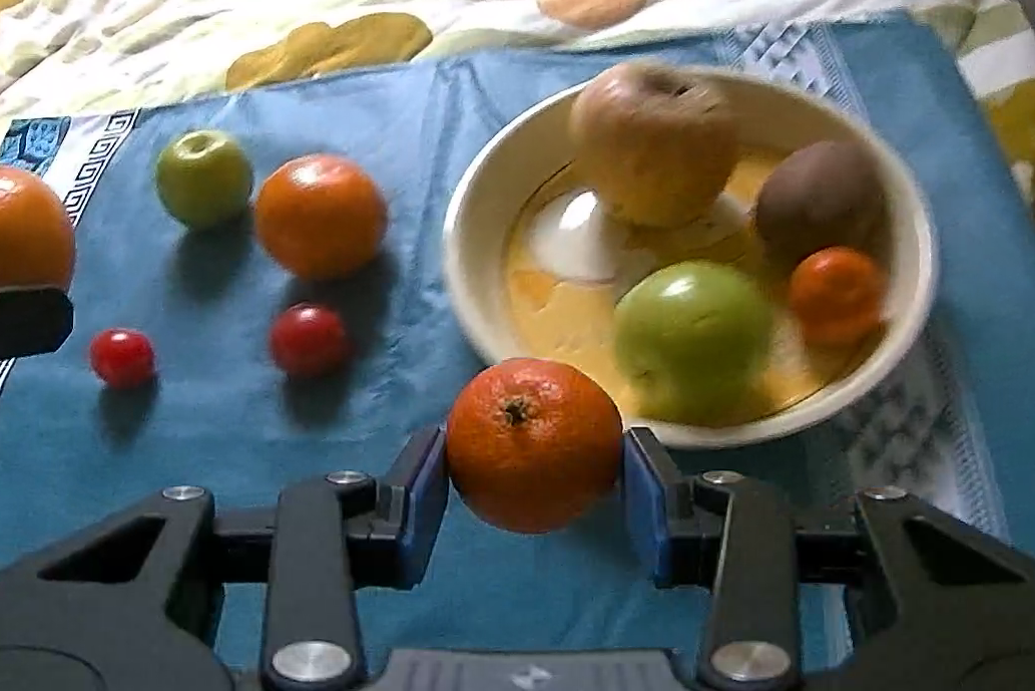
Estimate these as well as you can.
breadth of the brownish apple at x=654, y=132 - 6.7 cm
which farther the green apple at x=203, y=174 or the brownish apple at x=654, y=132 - the green apple
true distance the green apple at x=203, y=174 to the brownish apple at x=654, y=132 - 22.2 cm
